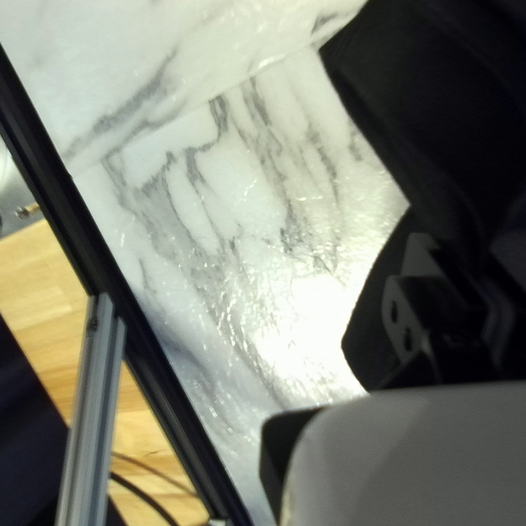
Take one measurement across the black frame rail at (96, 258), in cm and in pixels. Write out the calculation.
Physical size ≈ 2.6 cm
Edge pixels: (75, 270), (110, 251)
Size in the image = √((110 − 75)² + (270 − 251)²) = 40 px
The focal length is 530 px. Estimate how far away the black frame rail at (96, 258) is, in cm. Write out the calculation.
Depth = focal length × physical size / size in the image = 530 × 2.6 / 40 = 34.5 cm
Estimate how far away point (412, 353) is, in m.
0.123
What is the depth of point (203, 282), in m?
0.317
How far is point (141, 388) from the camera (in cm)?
36.8
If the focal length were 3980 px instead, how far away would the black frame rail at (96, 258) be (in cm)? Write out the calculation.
Depth = focal length × physical size / size in the image = 3980 × 2.6 / 40 = 258.7 cm
